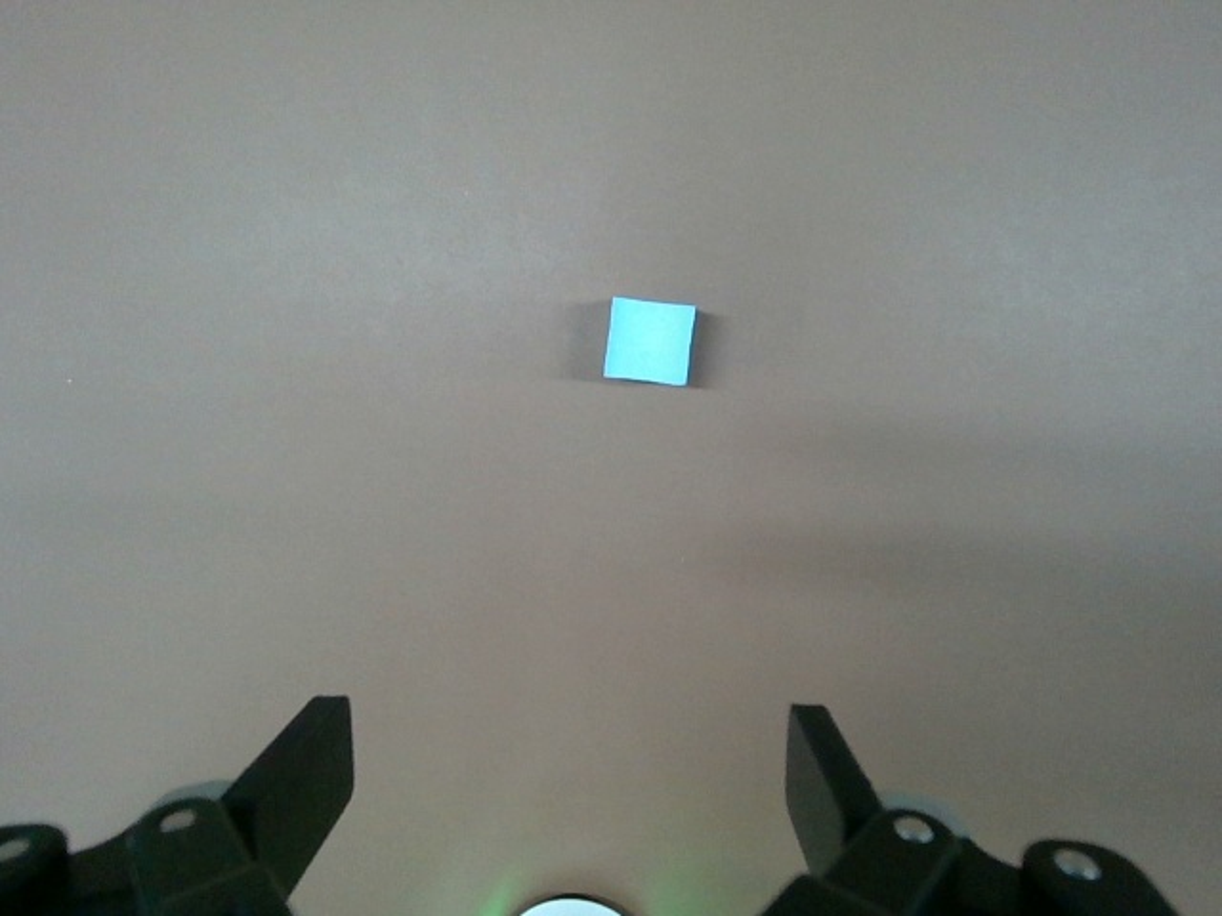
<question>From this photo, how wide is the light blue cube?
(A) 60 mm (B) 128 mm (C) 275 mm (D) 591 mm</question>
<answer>(A)</answer>
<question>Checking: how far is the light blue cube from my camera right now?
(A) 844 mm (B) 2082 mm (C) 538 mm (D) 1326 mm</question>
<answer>(C)</answer>
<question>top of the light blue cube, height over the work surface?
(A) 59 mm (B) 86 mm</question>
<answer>(A)</answer>
